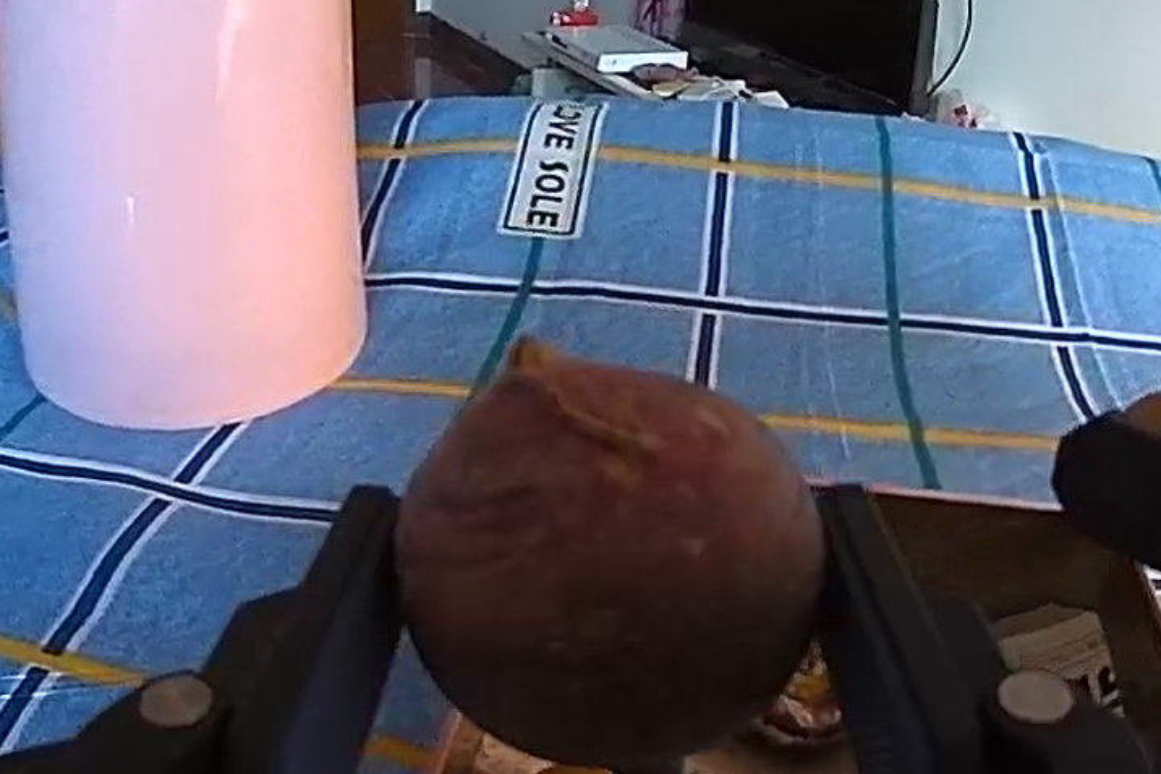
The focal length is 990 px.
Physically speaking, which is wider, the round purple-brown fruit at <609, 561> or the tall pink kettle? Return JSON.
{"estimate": "tall pink kettle"}
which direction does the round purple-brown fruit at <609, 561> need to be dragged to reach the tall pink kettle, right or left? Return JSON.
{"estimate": "left"}
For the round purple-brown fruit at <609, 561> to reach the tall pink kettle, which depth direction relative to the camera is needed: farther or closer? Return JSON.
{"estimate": "farther"}
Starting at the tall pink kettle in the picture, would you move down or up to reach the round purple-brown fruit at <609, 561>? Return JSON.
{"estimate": "down"}
